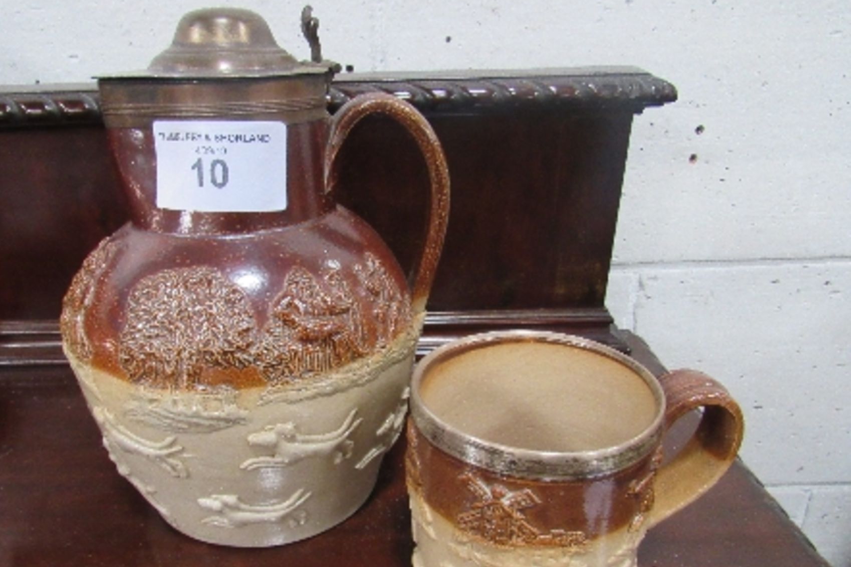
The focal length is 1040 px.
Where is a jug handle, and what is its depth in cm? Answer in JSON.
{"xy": [433, 167], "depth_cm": 49.5}
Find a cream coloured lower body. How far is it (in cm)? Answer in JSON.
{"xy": [253, 447], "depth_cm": 46.5}
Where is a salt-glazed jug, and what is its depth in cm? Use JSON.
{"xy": [246, 290], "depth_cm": 45.1}
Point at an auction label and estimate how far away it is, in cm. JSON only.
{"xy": [221, 165], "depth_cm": 45.6}
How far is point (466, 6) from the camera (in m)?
0.642
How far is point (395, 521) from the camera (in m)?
0.540
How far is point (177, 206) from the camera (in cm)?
46.6
